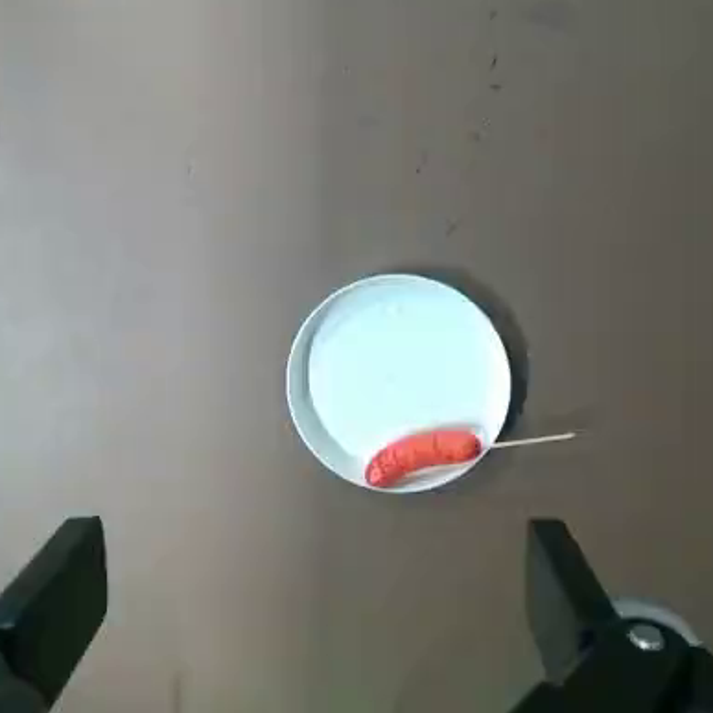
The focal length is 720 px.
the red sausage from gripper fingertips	44.2 centimetres
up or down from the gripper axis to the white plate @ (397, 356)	down
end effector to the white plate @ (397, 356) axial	43.8 centimetres
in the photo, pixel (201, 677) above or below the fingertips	below
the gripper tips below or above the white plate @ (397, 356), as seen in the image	below
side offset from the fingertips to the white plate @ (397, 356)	3.8 centimetres to the right
